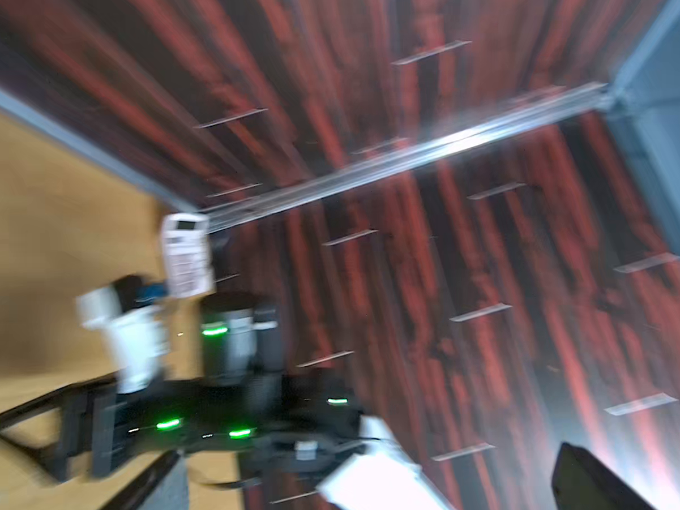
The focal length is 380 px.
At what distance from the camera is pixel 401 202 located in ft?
2.732

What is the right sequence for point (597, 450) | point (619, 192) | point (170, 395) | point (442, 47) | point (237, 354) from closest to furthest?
point (237, 354)
point (170, 395)
point (442, 47)
point (597, 450)
point (619, 192)

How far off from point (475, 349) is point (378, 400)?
21.6 cm

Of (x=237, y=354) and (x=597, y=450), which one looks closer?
(x=237, y=354)

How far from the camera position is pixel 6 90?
1.619 feet

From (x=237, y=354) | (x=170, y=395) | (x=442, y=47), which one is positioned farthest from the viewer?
(x=442, y=47)

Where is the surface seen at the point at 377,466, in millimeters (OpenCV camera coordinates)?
(32, 160, 309)

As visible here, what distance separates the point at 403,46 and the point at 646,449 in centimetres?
76.3

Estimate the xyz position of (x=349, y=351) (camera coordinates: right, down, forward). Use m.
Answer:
(0.023, 0.188, 0.796)

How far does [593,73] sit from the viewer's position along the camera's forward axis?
723 millimetres

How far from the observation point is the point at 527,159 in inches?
31.04

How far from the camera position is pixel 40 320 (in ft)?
1.536

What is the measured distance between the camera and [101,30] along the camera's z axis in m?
0.448

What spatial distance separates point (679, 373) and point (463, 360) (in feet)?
1.249

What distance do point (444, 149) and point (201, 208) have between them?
55.8cm

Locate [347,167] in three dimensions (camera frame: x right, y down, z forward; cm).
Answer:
(2.1, -18.5, 85.3)

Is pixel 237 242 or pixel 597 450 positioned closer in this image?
pixel 597 450

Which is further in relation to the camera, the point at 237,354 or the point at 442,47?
the point at 442,47

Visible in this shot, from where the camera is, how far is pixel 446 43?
565mm

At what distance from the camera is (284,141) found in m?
0.719

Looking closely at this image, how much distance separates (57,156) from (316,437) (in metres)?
0.519

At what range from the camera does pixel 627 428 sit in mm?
654

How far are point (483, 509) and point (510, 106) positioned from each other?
0.738 meters
